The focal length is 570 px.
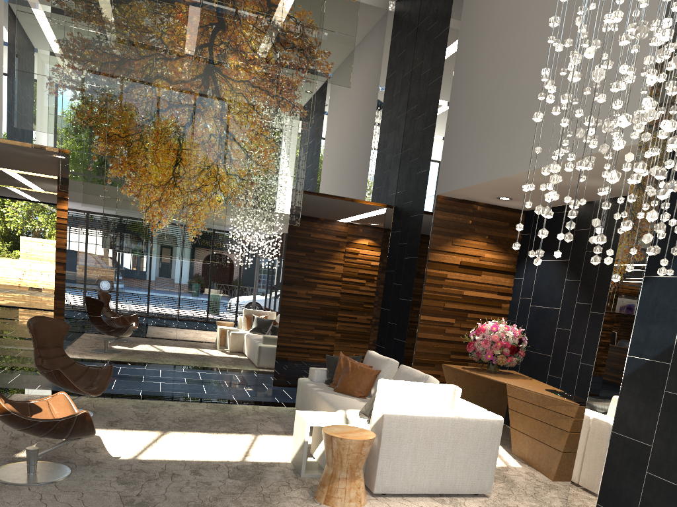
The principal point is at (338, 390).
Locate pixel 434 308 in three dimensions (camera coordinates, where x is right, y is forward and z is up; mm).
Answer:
(1232, 7354, 1055)

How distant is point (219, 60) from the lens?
645cm

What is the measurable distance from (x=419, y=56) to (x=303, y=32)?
194cm

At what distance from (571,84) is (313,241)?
9.05 metres

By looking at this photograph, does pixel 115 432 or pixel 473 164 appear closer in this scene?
pixel 115 432

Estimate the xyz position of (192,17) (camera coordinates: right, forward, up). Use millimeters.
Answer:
(-1615, 6288, 4118)

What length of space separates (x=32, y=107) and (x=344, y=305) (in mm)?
6519

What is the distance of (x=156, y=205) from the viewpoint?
21.6ft

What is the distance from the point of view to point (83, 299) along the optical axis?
7390 mm

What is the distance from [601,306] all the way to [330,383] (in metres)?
3.04

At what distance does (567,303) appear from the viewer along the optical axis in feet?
21.6

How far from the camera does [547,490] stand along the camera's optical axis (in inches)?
196

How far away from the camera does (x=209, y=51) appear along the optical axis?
640cm

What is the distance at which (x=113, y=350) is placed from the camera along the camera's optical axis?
300 inches

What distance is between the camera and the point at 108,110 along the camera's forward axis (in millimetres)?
6238

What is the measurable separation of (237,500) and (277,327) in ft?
15.0

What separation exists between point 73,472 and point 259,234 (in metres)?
4.73

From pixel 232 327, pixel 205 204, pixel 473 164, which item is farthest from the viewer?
pixel 232 327

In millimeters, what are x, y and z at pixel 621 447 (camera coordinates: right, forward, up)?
(2008, 4050, -406)

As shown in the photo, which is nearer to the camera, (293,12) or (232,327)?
(293,12)

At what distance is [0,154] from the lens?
26.0 feet

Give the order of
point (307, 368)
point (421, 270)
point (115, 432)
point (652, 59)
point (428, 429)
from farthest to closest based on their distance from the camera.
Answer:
point (307, 368) > point (421, 270) > point (115, 432) > point (428, 429) > point (652, 59)

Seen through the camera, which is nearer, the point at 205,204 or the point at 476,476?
the point at 476,476
